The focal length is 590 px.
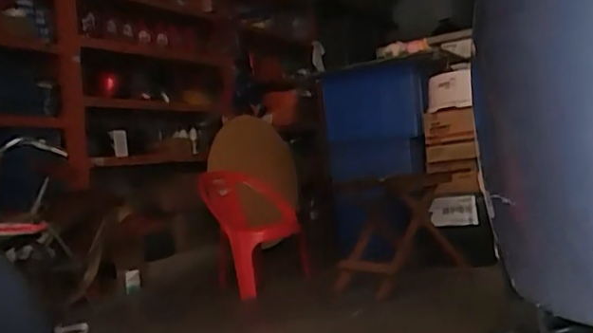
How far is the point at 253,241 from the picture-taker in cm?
275.0

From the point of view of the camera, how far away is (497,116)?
0.357 m

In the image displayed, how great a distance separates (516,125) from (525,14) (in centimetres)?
9.3

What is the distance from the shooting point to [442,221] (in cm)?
276.6

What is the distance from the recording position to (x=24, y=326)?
1.256ft

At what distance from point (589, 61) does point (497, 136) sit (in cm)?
9.2

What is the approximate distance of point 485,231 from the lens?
2.725 m

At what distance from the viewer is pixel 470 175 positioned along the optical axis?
269.1 cm

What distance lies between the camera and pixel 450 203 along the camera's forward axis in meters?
2.749

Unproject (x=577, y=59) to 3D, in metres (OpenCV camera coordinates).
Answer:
(0.144, -0.055, 0.289)

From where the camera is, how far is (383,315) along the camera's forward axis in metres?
2.219

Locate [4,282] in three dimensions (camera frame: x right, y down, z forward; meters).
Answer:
(-0.174, 0.069, 0.379)

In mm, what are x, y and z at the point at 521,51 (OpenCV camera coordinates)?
(122, -62, 308)

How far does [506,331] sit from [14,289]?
23.39 inches

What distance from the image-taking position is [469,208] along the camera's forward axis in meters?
2.698
